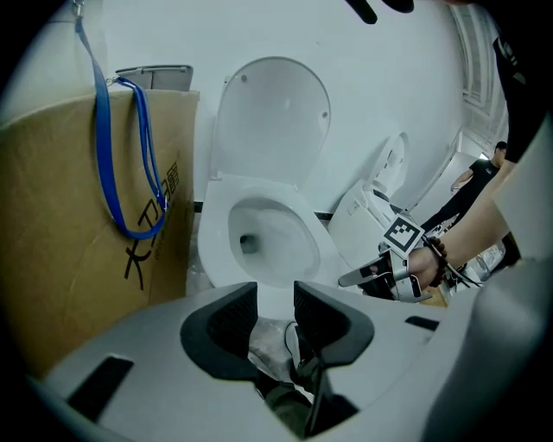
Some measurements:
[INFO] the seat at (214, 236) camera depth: 26.2 centimeters
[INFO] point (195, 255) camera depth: 58.5 centimeters
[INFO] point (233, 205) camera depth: 35.1 centimeters
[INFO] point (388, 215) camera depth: 81.6 centimeters
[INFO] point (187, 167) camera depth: 46.3 centimeters
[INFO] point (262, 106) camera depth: 30.3 centimeters
